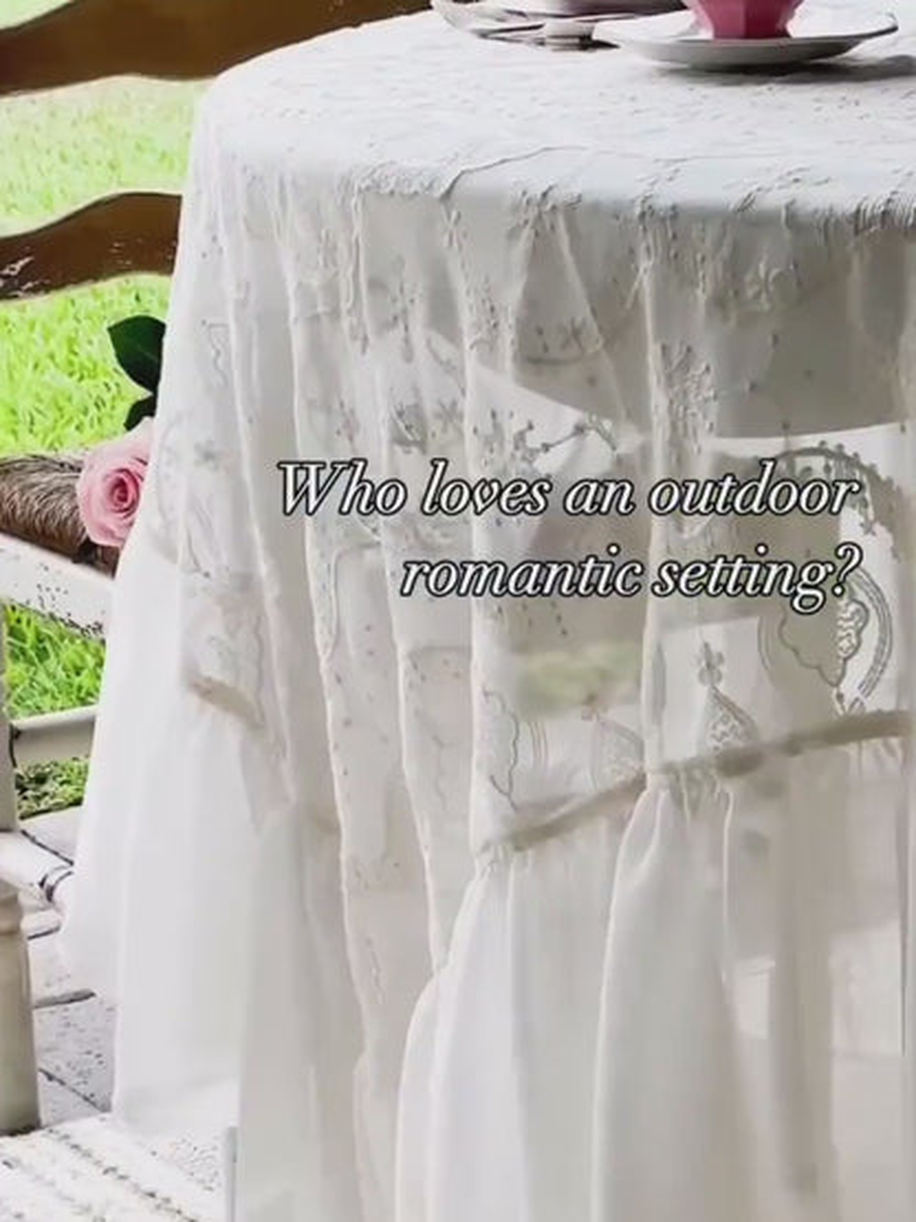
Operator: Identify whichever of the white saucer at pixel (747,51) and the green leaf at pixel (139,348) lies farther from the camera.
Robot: The green leaf
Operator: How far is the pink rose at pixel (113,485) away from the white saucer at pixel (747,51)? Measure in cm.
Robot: 54.3 cm
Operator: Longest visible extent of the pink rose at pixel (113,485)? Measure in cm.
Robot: 7.7 cm
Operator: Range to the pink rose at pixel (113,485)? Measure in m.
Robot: 2.192 m
